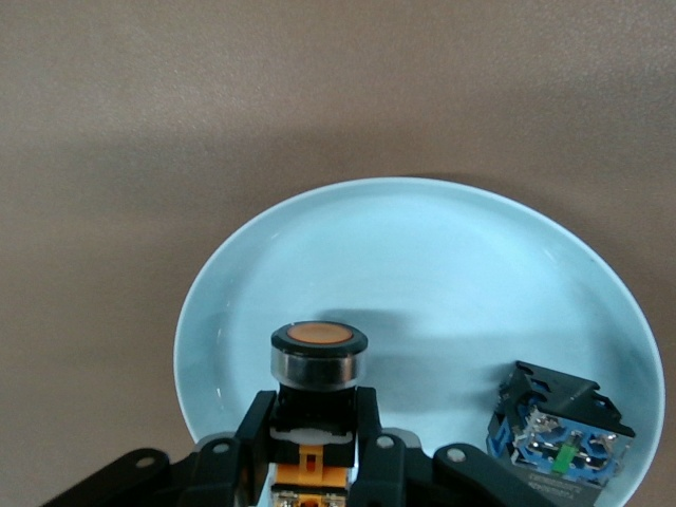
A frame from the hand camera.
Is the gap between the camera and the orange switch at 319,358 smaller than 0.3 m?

Yes

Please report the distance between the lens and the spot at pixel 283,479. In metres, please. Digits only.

0.139

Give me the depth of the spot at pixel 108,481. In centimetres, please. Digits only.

10.2

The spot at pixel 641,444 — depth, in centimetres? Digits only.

14.5

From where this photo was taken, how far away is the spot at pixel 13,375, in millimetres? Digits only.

220

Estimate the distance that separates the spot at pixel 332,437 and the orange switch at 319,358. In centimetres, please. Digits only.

2.7

